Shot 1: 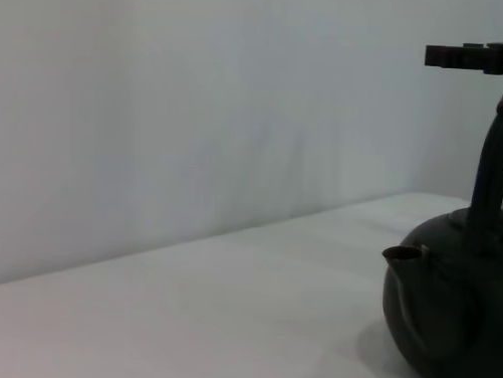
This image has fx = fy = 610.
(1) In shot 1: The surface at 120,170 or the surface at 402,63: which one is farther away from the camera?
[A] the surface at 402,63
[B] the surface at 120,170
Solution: A
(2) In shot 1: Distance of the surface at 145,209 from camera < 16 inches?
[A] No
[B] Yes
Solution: A
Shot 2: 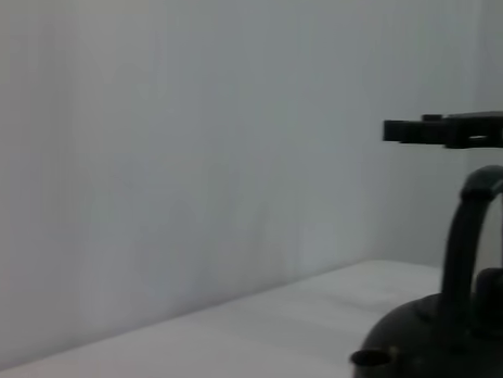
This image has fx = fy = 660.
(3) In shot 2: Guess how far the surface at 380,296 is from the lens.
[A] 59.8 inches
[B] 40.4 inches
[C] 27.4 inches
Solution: C
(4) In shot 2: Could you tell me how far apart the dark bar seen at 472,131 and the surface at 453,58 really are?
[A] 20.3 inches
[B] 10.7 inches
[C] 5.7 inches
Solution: A
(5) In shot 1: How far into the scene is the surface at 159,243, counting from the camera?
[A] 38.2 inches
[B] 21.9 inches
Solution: B
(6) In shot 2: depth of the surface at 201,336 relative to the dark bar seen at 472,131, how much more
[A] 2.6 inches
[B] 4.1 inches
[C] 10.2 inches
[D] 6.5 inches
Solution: B
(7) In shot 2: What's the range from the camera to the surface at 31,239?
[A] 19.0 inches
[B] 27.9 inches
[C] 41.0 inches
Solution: A
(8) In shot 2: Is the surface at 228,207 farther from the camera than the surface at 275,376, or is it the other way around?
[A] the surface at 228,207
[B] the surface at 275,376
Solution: A
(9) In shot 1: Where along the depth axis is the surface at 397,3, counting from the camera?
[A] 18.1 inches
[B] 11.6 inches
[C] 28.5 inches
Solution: C
